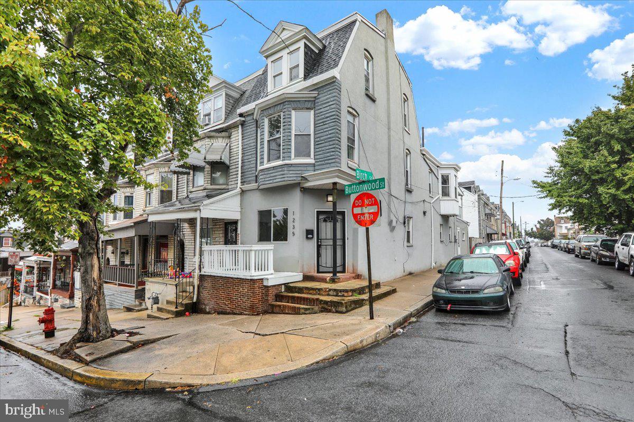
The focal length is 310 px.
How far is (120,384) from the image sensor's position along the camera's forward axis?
198 inches

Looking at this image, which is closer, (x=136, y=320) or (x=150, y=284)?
(x=136, y=320)

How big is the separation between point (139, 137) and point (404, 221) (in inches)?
461

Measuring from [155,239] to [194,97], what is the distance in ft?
30.1

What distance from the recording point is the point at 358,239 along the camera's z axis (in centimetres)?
1135

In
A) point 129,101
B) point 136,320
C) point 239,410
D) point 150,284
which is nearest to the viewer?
point 239,410

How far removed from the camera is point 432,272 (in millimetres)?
16406

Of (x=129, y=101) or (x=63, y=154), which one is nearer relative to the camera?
(x=63, y=154)

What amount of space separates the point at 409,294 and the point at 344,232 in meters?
3.10

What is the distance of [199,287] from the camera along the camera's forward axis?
11.1 meters

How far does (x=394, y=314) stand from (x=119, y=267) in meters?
15.4

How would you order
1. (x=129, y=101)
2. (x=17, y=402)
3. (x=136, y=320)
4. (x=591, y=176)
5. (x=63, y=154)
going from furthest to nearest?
(x=591, y=176) > (x=136, y=320) > (x=129, y=101) > (x=63, y=154) > (x=17, y=402)

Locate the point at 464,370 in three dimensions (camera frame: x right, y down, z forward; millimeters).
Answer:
(2210, 2384, 4625)

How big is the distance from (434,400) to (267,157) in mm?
10110

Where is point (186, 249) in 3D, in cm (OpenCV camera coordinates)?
(-641, 188, 1516)

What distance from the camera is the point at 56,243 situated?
6953 mm

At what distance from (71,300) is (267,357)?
837 inches

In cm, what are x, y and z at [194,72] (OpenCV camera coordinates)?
(-385, -436, 973)

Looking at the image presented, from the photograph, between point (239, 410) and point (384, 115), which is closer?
point (239, 410)

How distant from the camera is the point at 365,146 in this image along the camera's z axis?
487 inches

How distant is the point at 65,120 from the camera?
19.2 feet

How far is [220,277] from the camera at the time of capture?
1034 cm

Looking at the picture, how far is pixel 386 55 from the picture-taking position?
14.8m
